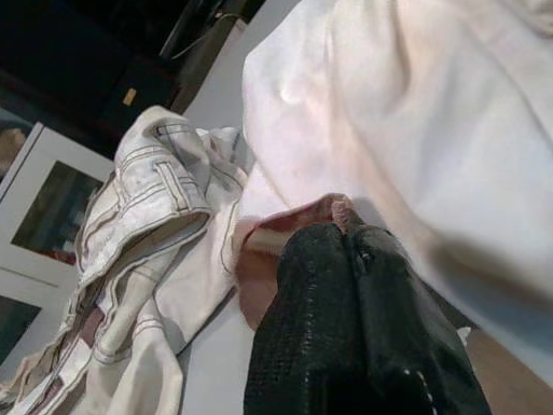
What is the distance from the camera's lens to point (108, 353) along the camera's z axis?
15.64 inches

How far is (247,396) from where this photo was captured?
0.200 feet

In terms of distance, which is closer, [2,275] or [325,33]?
[325,33]

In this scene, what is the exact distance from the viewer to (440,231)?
0.490ft

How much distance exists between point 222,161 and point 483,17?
0.338 metres

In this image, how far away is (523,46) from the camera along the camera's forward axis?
164mm

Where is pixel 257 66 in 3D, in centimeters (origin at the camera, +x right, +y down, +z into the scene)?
(-1.3, -9.9, 30.7)

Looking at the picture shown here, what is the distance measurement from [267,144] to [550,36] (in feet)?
0.497

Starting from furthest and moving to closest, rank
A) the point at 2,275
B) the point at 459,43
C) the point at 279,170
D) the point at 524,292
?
the point at 2,275 > the point at 279,170 > the point at 459,43 > the point at 524,292

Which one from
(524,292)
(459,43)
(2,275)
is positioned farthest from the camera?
(2,275)

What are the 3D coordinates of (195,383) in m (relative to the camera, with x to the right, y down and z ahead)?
(-0.066, 0.145, 0.362)

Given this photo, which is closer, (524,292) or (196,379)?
(524,292)

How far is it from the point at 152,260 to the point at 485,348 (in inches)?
12.72

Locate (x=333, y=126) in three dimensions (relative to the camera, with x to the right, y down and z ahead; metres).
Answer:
(0.029, -0.040, 0.217)

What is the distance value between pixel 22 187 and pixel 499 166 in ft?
4.359

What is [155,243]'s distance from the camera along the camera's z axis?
1.310ft

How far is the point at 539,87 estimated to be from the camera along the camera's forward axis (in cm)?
15.7

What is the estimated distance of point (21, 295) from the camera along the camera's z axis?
1.239 metres

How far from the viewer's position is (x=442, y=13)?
7.39 inches

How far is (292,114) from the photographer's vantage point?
25.7 centimetres

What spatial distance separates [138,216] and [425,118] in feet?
0.908

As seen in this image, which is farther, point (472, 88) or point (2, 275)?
point (2, 275)

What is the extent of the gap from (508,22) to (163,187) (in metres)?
0.291
